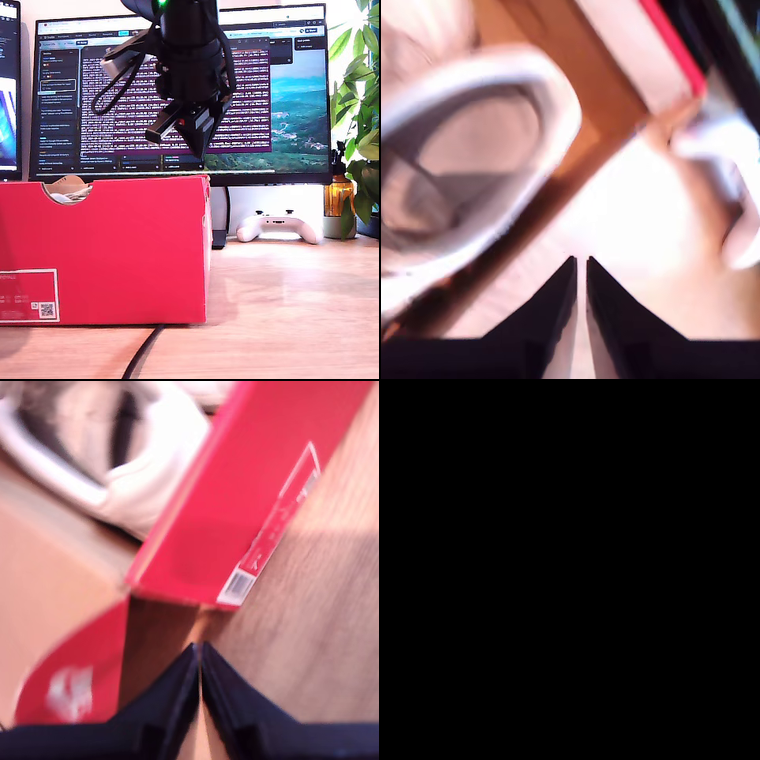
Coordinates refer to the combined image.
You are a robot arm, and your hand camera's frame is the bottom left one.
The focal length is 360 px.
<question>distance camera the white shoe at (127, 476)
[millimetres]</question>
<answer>160</answer>
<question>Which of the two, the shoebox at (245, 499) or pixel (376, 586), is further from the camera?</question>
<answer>pixel (376, 586)</answer>
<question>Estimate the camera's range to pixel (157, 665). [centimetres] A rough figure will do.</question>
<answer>24</answer>
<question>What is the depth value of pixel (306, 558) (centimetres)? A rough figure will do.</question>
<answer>21</answer>
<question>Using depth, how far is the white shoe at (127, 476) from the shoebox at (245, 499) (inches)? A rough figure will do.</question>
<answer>2</answer>
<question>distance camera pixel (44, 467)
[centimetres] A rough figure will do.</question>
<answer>18</answer>
